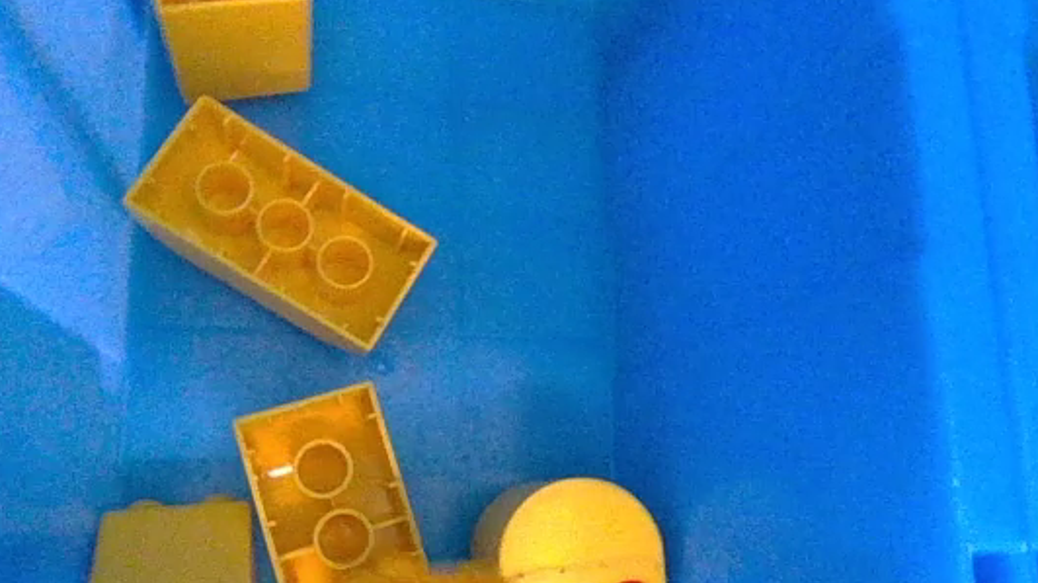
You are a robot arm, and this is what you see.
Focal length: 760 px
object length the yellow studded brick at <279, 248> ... 2.5 in
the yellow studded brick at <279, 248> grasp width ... 1.3 in
